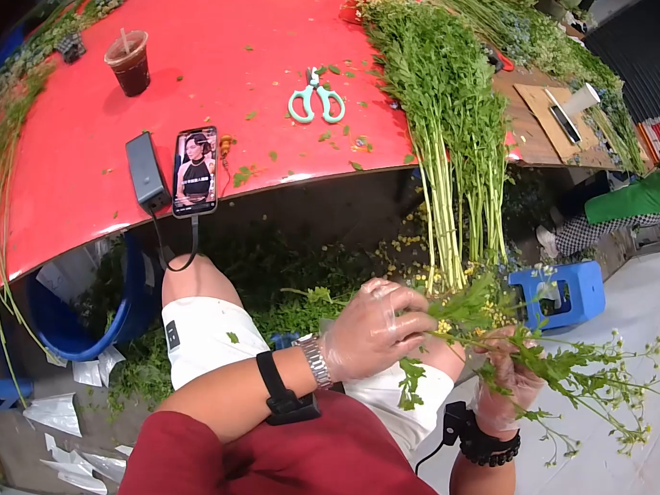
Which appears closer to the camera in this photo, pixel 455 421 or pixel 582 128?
pixel 455 421

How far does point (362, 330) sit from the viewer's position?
30.1 cm

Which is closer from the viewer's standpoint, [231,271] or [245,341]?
[245,341]

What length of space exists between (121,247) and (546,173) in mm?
2513

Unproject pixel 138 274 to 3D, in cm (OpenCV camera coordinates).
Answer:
(-57.0, 6.2, 73.4)

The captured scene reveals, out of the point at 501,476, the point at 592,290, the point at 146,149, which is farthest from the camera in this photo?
the point at 592,290

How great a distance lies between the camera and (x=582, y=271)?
3.391 ft

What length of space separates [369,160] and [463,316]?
1.077ft

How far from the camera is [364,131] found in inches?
21.08

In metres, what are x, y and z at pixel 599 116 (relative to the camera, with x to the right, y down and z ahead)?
(1.327, -0.746, 0.939)

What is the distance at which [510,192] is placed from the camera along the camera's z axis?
165.3 cm

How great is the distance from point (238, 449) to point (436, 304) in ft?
1.003

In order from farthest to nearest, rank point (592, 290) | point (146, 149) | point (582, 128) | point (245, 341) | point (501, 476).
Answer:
point (592, 290)
point (582, 128)
point (245, 341)
point (146, 149)
point (501, 476)

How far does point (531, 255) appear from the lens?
1.549 meters

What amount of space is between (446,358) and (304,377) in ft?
1.637

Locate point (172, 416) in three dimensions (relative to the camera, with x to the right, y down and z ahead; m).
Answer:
(-0.176, 0.168, 0.242)

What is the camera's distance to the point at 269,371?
12.30 inches

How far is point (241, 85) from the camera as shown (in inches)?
19.88

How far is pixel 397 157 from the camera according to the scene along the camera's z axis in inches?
20.91

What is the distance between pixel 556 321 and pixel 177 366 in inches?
63.21

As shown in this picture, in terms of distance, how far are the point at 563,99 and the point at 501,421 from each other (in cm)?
129.2

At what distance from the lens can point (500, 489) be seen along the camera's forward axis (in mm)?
262
